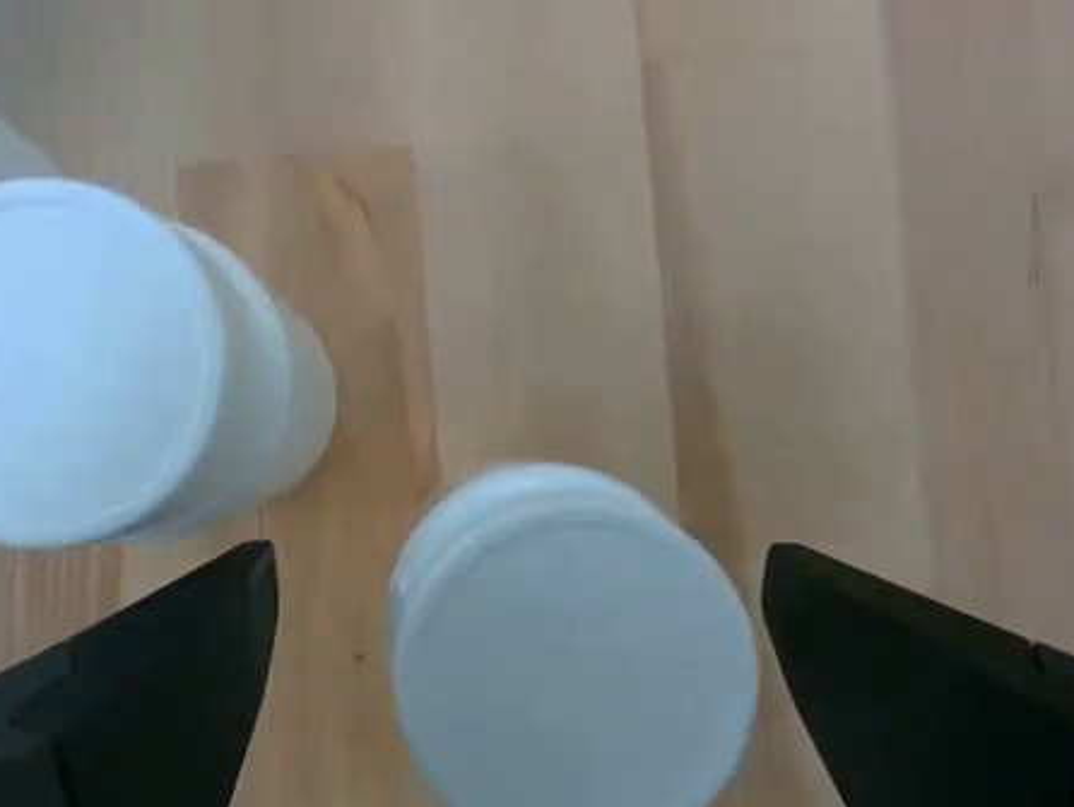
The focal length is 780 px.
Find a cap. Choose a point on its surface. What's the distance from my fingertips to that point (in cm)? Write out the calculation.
Where the fingertips would meet: at (528, 583), depth ≈ 11.0 cm
Cap: at (39, 352), depth ≈ 7.5 cm
Ahead = object depth − fingertip depth = 7.5 − 11.0 = -3.5 cm
Right of the fingertips ≈ -5.0 cm
Down from the fingertips ≈ -2.8 cm
Distance = √(ahead² + right² + down²) = √((-3.5)² + (-5.0)² + (-2.8)²) = 6.7 cm
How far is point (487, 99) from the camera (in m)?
0.148
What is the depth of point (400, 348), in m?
0.147
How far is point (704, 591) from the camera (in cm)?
7.7
